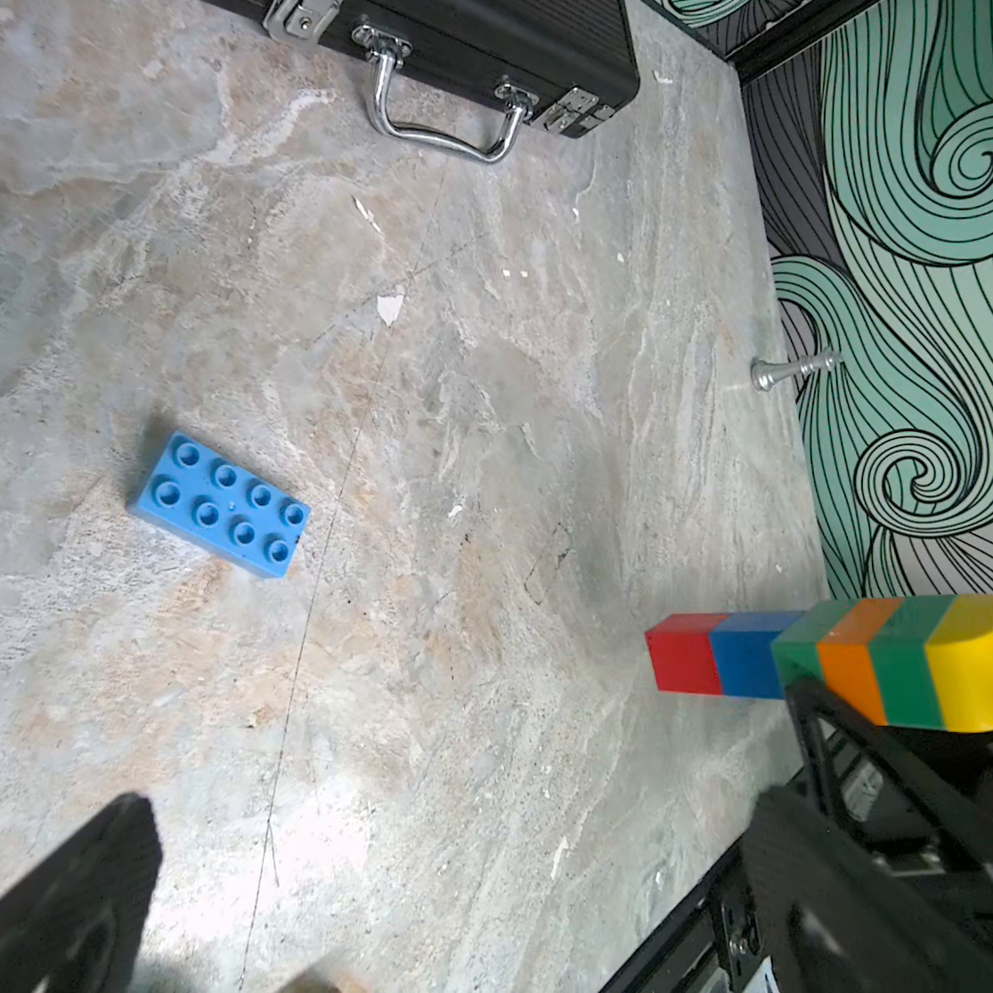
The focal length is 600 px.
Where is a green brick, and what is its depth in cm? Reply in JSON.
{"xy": [899, 646], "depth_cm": 24.3}
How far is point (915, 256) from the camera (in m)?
0.655
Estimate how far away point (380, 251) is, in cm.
33.4
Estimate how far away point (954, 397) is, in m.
0.643
